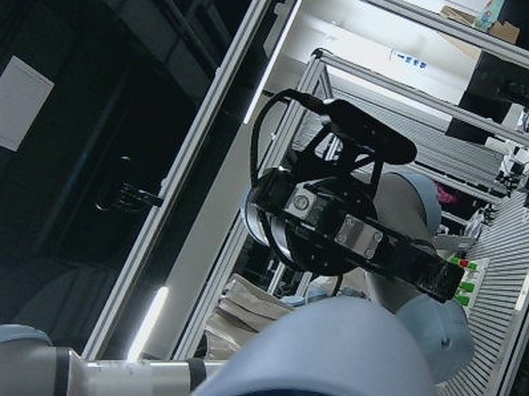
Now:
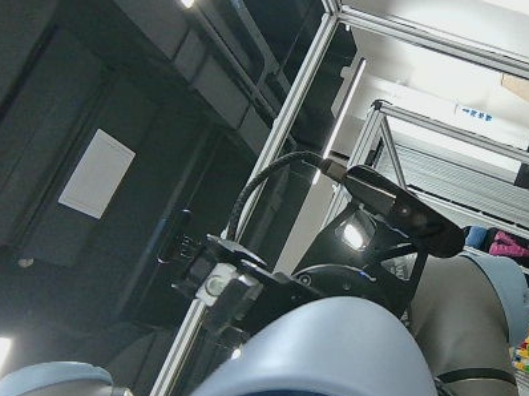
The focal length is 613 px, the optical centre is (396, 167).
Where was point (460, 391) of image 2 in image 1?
hidden
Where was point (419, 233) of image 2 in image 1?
moved
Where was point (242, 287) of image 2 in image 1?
moved
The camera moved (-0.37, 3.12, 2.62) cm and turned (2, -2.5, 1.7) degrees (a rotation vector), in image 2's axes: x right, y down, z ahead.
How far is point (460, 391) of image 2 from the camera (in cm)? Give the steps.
Match in image 1: hidden, so can't triangulate
Estimated depth ≈ 41.0 cm
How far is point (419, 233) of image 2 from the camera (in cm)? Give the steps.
Match in image 1: it moved, so can't triangulate
Estimated depth ≈ 37.5 cm
